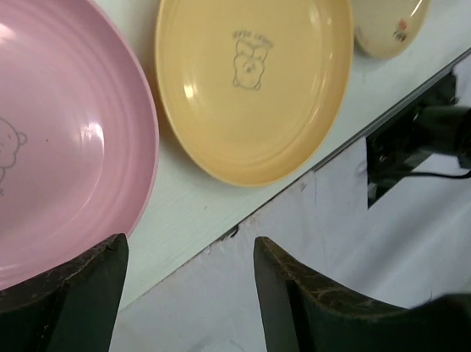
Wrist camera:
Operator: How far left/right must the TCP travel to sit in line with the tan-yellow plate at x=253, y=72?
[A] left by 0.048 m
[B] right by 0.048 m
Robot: B
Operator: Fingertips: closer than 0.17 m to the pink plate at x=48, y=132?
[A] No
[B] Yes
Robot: B
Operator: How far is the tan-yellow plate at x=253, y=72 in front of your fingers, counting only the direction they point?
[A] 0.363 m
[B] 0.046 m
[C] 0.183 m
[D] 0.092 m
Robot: C
